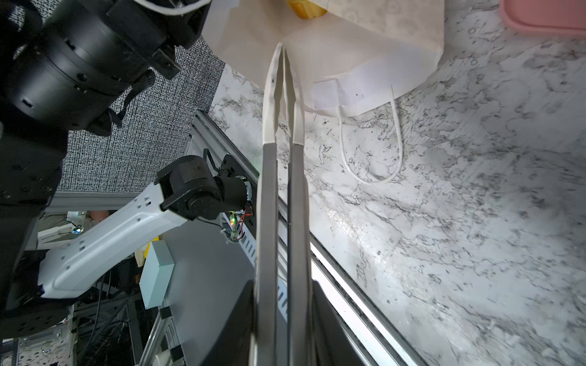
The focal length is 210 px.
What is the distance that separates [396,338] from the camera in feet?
0.747

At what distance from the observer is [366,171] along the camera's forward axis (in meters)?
0.263

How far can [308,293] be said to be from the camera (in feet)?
0.248

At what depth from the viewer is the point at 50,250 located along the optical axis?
1.000ft

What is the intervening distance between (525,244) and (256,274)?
23.2 cm

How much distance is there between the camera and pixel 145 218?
0.944ft

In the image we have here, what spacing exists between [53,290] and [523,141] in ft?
1.821

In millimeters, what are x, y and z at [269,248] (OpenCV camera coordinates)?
(-6, 29, 87)

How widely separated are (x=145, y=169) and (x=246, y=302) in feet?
2.112

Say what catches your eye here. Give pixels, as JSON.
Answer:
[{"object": "white cord handle", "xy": [358, 178]}, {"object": "bag", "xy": [365, 47]}]

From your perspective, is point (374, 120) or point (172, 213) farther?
point (172, 213)

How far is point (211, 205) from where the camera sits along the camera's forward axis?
317 mm

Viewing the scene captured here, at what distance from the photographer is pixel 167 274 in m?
0.603

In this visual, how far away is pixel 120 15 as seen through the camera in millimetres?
123

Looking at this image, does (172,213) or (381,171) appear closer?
(381,171)

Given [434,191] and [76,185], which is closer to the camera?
[434,191]

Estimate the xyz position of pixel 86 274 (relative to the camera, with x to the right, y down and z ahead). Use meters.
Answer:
(-0.281, 0.132, 0.291)

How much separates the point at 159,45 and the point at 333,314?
17.6 centimetres
